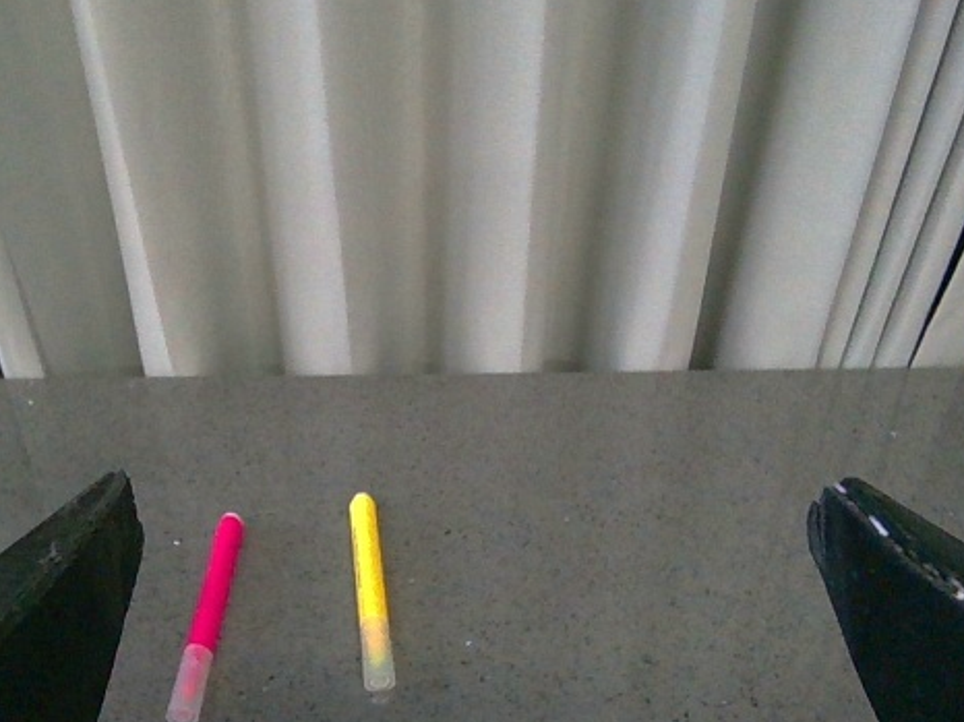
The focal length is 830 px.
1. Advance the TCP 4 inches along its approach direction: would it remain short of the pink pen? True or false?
true
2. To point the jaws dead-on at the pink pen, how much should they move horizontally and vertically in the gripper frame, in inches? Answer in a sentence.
The move is 4.3 inches left and 11.4 inches down.
